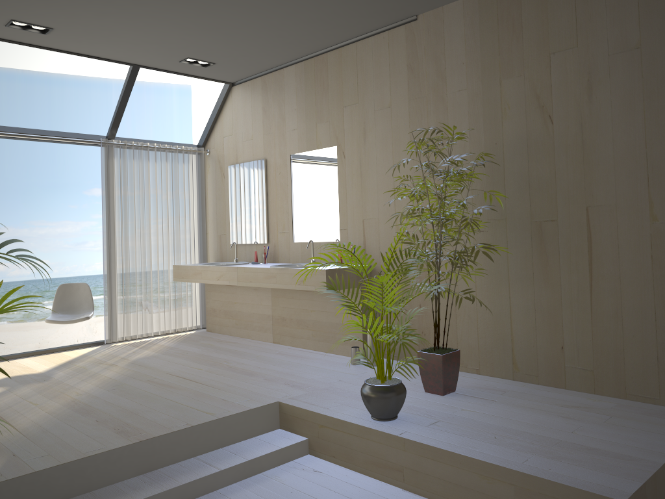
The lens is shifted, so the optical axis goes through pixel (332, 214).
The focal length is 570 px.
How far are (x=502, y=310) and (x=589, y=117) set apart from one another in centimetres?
141

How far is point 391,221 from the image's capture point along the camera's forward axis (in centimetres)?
474

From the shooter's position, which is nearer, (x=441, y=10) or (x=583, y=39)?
(x=583, y=39)

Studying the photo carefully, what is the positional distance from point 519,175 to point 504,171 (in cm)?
12

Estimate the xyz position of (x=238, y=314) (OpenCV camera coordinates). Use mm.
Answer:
(-997, 1052, 6063)

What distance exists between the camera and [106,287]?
582cm

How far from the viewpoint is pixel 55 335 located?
583 inches

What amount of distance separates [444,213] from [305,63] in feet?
7.96

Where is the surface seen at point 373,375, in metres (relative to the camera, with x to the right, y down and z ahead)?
(0.30, 1.18, 4.22)

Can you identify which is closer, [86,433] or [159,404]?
[86,433]

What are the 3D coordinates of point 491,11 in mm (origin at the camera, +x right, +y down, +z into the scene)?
(1128, -1446, 4084)

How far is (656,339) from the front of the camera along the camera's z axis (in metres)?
3.32

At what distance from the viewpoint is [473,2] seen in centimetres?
419

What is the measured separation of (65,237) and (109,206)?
33.7ft

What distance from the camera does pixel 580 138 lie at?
11.9 feet

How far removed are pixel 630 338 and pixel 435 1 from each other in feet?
8.78

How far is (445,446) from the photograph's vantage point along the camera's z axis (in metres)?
2.79

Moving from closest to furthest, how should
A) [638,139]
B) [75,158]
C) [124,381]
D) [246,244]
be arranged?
[638,139]
[124,381]
[246,244]
[75,158]

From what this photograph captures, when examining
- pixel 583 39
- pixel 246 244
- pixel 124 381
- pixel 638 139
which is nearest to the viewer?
pixel 638 139

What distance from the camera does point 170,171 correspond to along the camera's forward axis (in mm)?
6367

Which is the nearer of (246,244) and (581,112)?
(581,112)

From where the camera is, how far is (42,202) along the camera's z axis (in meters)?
14.8

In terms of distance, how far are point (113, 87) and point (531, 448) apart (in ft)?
50.8
